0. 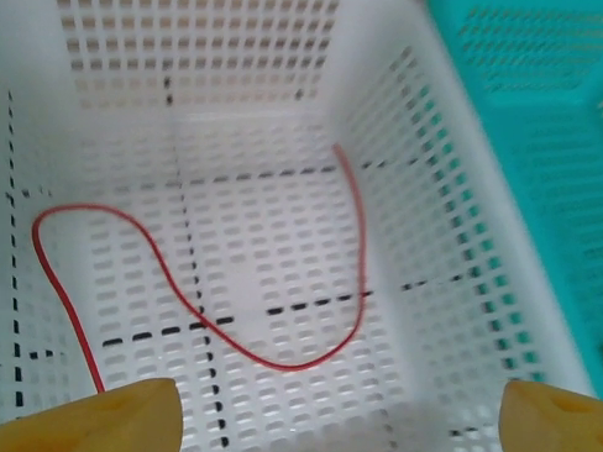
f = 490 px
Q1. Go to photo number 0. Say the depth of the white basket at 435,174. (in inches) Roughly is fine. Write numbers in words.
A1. Twelve inches

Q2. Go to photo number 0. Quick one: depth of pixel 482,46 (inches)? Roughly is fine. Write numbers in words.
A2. Fifteen inches

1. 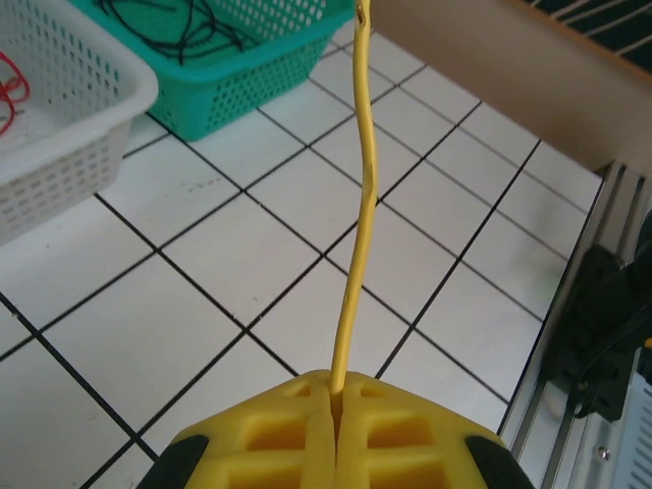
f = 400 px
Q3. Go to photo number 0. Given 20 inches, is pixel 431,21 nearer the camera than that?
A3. Yep

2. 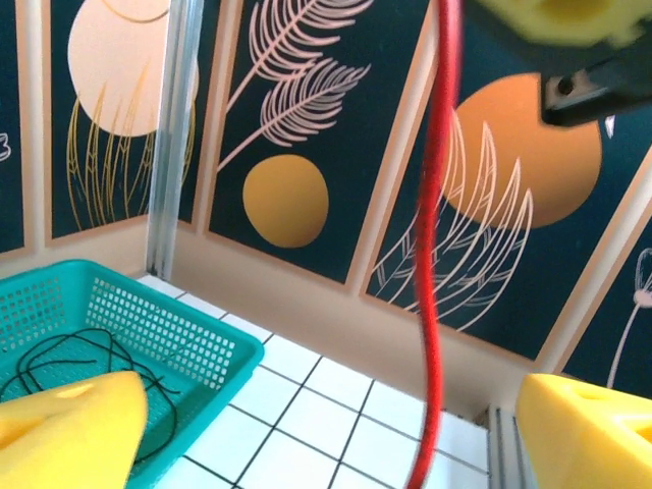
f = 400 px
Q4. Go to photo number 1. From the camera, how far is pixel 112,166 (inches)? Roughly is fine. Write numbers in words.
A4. Thirteen inches

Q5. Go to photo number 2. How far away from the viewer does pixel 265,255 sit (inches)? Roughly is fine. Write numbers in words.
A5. Thirty-two inches

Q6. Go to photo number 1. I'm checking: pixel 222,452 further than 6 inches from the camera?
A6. Nope

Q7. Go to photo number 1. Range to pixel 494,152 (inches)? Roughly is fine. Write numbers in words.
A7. Twenty-one inches

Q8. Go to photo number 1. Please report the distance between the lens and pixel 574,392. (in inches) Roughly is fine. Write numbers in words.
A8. Thirteen inches

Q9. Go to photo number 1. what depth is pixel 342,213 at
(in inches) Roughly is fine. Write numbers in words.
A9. Sixteen inches

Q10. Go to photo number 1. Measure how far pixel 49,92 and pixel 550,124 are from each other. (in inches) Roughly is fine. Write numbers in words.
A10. Twenty-six inches

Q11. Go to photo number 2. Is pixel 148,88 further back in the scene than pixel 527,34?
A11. Yep

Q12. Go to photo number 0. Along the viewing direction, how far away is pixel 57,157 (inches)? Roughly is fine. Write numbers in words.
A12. Twelve inches

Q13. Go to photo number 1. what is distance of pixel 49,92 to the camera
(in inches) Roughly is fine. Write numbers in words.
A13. Fourteen inches

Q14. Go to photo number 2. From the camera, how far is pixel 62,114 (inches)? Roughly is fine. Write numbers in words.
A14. Twenty-three inches

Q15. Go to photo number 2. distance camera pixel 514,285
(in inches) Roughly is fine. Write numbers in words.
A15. Twenty-six inches

